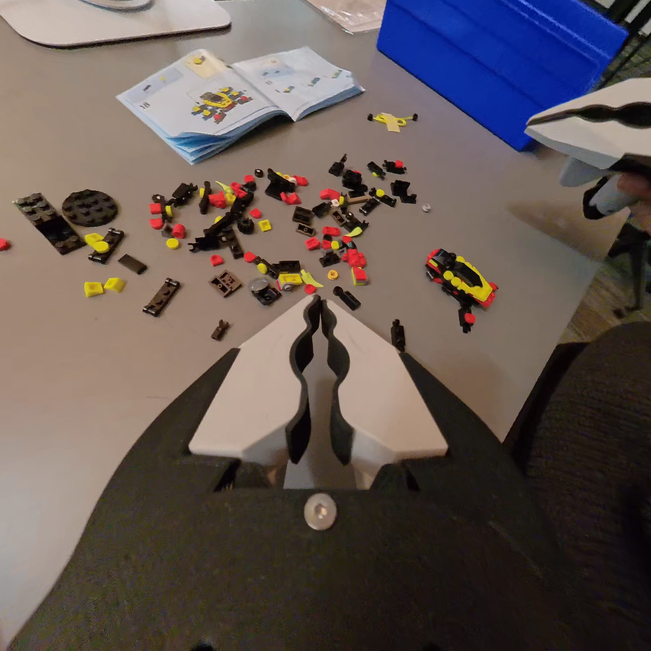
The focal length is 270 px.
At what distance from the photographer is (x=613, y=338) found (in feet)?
0.735

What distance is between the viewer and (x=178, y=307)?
18.4 cm

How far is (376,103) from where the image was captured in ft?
1.145

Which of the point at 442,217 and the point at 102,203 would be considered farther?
the point at 442,217

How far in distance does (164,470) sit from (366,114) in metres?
0.407

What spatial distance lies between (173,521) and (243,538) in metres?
0.013

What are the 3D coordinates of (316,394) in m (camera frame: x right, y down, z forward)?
(-0.006, 0.046, 0.182)

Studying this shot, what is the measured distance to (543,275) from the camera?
11.30 inches

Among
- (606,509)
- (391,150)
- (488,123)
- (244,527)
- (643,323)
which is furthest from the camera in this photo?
(488,123)

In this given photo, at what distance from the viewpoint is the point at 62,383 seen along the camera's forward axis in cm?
15.2

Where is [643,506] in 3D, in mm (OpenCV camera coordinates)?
(165, 94, 142)

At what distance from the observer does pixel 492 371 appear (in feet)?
0.730

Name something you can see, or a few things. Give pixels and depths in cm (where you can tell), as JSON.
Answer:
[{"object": "loose bricks", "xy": [246, 225], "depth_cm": 21.4}, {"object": "open instruction booklet", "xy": [239, 102], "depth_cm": 25.7}, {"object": "blue bin", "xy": [493, 60], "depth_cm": 33.6}, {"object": "grey table", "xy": [70, 387], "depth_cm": 15.2}, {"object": "small red stud", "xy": [310, 289]}]

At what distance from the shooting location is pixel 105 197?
0.657ft

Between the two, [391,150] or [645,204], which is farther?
[391,150]

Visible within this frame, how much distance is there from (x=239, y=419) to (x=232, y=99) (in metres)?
0.307

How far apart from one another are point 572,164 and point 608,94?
4.3cm

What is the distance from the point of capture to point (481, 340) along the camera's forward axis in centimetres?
23.3
